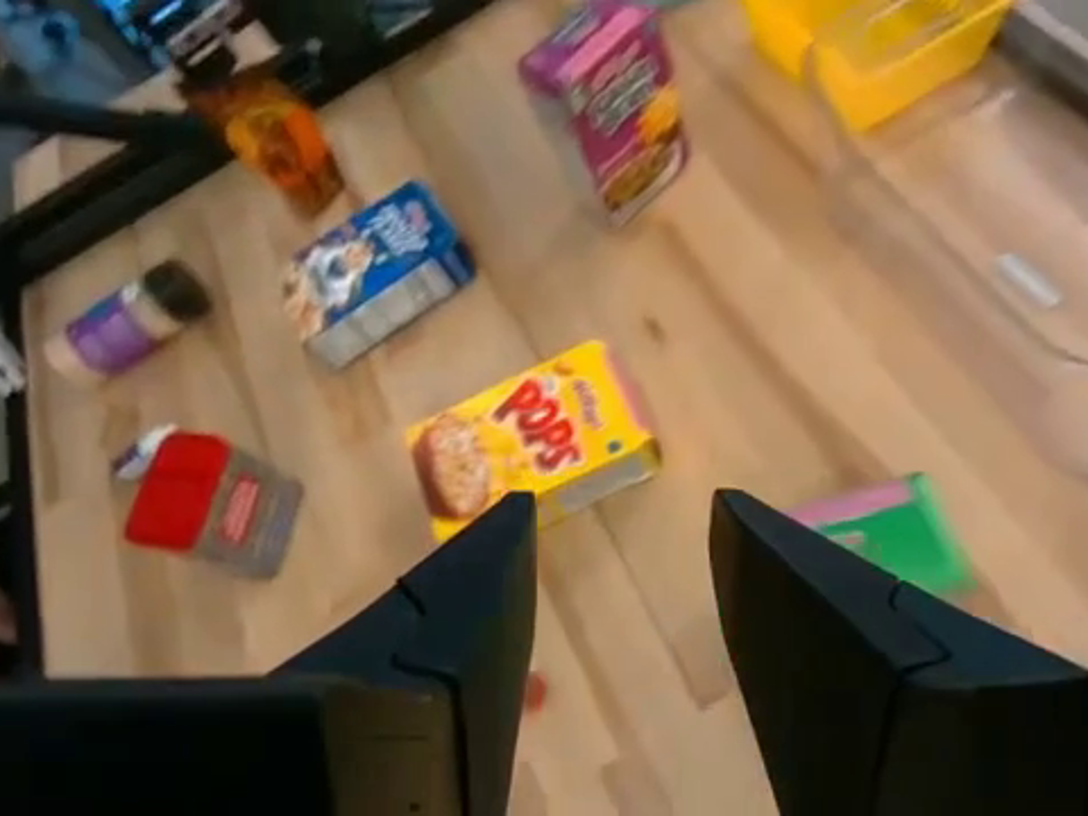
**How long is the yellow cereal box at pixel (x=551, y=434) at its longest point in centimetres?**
Approx. 12.3 cm

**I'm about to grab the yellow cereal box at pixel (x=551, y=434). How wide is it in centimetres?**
Approx. 8.1 cm

